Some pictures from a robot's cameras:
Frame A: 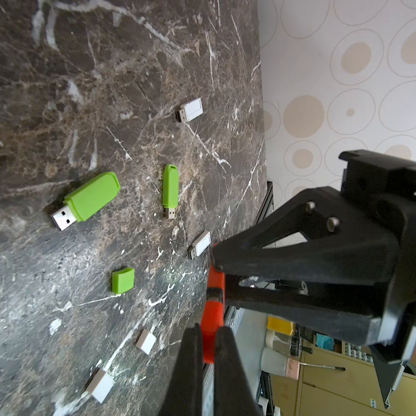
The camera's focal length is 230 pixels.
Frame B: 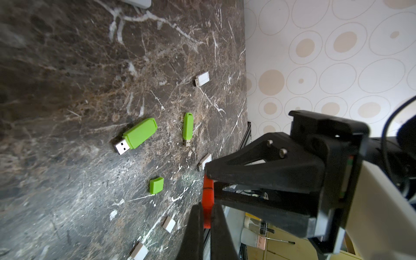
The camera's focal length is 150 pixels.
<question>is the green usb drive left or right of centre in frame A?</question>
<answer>left</answer>
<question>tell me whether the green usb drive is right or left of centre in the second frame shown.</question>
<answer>left</answer>
